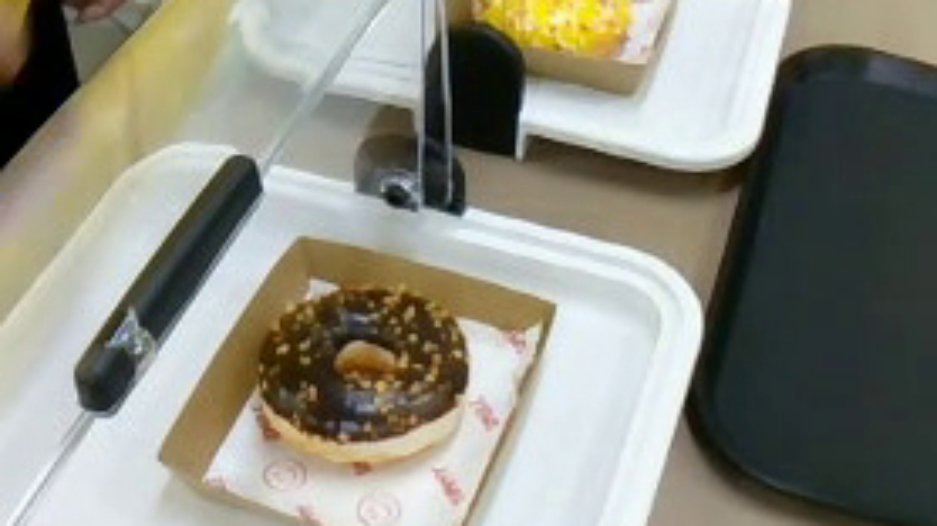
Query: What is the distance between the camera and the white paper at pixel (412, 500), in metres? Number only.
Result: 0.507
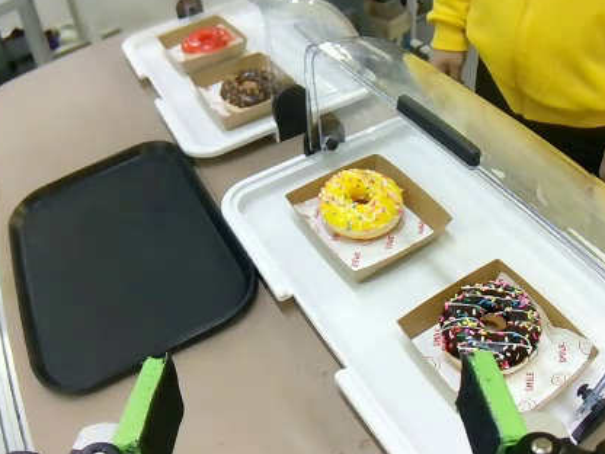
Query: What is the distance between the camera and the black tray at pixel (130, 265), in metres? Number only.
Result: 0.565
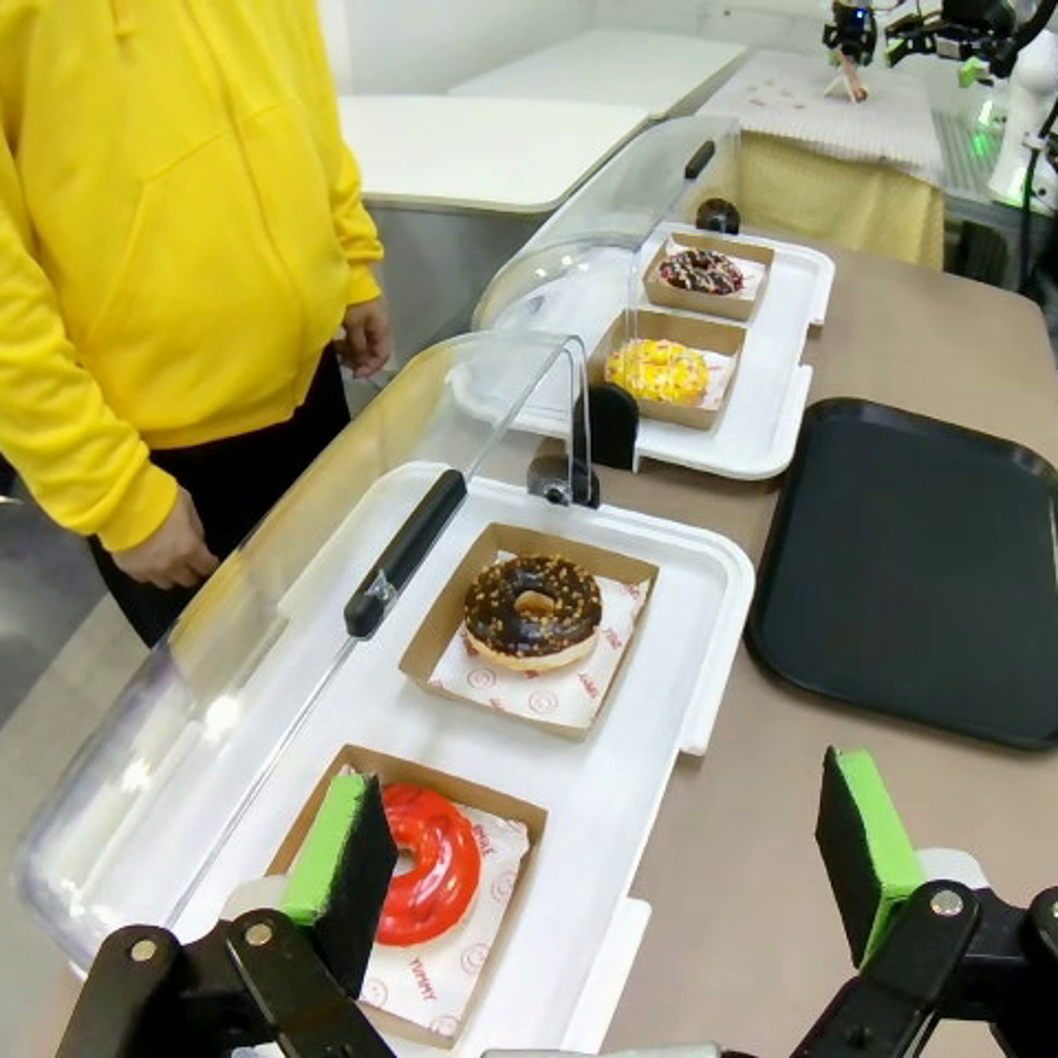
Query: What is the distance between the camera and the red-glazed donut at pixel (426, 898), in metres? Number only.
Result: 0.384
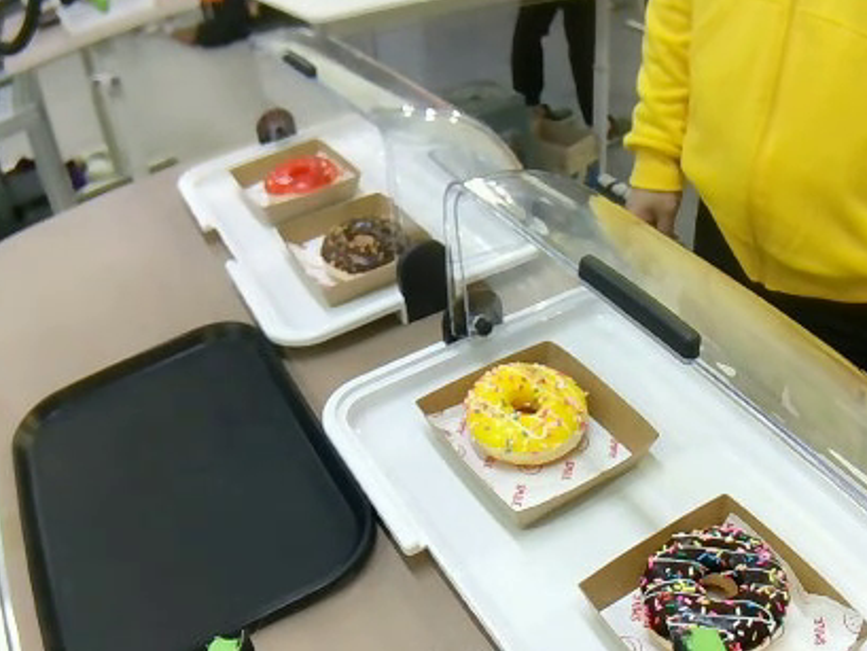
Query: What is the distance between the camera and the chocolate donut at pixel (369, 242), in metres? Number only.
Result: 0.770
